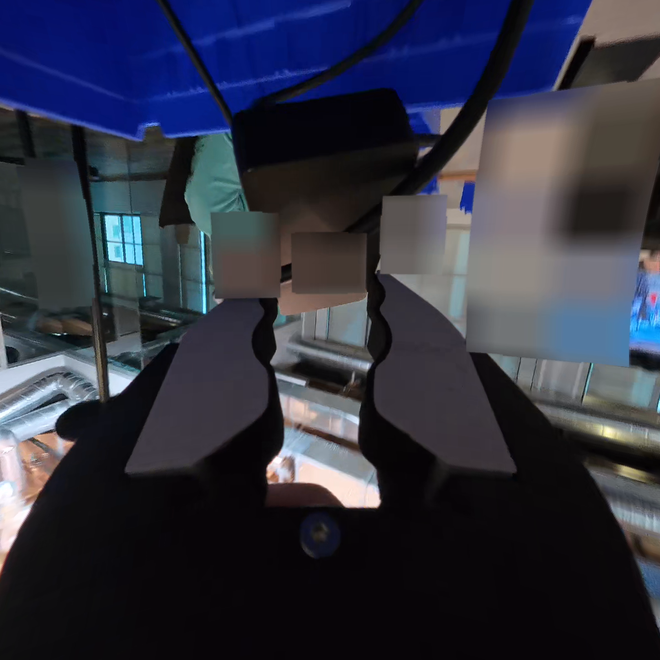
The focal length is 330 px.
The black USB hub near x=322, y=152 and the blue bin near x=227, y=20: which of them is farther from the lens? Answer in JSON.
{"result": "blue bin"}
What distance is there between point x=136, y=51 and the black USB hub near x=322, y=152 (centimeters)? No need to be exact. Answer in JSON.
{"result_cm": 24}
Give me the depth of point x=636, y=426. In centimeters, please. No need to be exact. Answer in JSON.
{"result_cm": 364}
What is the distance between the camera and point x=190, y=117 (centimeters)? No need to be exact. Answer in JSON.
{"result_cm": 22}
How far do you reckon point x=190, y=117 is from the blue bin near x=227, y=20 (centimeters)? No need to be exact. Answer in JSON.
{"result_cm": 6}
Which one is more in the foreground, point x=117, y=392 or point x=136, y=51? Answer in JSON.
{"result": "point x=136, y=51"}
Say whether point x=227, y=343 sits closer to the lens than point x=343, y=54 does. Answer in JSON.
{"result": true}
Estimate the distance between the camera and point x=207, y=375. In centimeters, please. No need to be exact. Answer in JSON.
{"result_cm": 8}
